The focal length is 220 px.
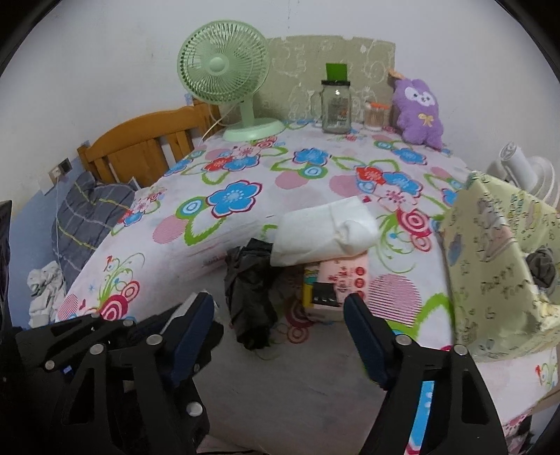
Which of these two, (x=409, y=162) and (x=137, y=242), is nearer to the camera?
(x=137, y=242)

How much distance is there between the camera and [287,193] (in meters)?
0.305

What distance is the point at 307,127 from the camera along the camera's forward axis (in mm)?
535

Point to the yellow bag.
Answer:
(504,280)

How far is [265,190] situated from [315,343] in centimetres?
23.1

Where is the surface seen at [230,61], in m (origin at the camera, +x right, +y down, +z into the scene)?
(-0.098, -0.365, 0.321)

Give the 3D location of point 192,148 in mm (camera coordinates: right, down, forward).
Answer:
(-325, -346, 720)

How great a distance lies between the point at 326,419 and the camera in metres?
0.111

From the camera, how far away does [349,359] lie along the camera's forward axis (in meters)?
0.141

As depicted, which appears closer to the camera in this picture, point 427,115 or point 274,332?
point 274,332

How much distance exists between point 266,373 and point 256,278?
0.076 meters

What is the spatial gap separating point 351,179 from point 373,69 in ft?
1.427

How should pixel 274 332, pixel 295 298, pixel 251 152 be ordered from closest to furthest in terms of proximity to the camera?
pixel 274 332, pixel 295 298, pixel 251 152

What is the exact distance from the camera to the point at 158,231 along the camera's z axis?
0.913ft

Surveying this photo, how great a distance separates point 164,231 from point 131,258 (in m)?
0.063

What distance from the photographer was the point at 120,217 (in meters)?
0.694

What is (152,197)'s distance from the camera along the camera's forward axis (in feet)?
1.156

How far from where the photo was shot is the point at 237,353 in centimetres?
15.5
